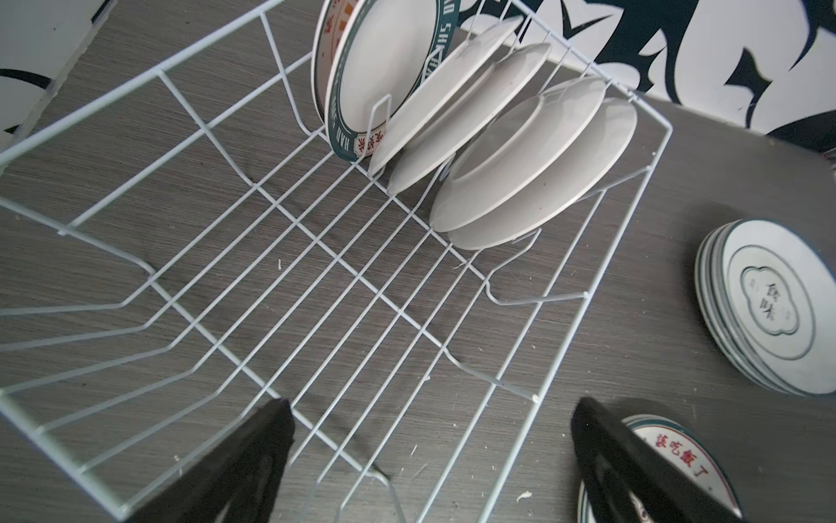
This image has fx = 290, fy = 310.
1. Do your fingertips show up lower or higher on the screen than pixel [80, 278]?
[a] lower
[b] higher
[a] lower
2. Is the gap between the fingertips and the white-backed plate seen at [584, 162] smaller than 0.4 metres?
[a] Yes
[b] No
[a] Yes
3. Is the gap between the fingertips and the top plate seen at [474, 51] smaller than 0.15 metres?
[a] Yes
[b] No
[b] No
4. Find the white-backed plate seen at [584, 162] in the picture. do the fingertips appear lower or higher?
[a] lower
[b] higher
[a] lower
